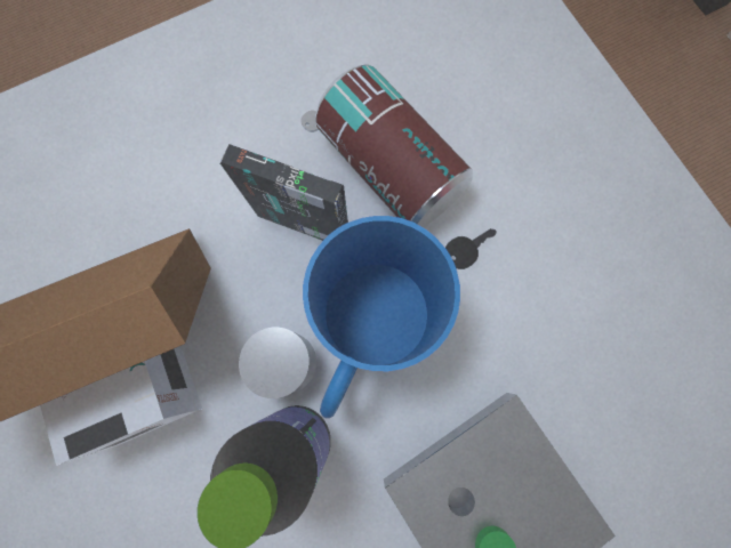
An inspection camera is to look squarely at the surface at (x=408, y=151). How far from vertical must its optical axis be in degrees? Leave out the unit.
9

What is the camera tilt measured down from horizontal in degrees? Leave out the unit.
78

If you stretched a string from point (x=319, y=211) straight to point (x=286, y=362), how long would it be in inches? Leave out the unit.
4.1

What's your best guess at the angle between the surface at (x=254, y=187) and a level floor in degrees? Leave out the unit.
90

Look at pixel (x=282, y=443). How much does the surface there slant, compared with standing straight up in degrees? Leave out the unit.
23

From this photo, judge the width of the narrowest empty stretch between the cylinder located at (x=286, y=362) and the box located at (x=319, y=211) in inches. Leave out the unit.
3.1

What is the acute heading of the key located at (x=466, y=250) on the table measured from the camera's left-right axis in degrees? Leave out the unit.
33

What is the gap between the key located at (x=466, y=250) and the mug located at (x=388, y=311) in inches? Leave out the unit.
1.2

